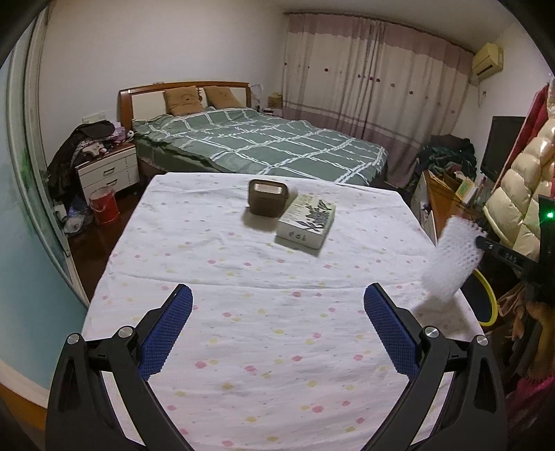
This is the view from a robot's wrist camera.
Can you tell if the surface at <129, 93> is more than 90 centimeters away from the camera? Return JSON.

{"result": true}

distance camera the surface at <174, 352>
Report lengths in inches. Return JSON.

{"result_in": 7.0}

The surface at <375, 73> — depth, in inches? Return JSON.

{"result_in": 86.0}

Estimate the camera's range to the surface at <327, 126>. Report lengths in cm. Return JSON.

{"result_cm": 296.4}

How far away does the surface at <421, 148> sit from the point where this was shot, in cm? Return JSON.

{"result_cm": 231.8}

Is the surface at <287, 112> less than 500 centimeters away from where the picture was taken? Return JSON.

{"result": true}

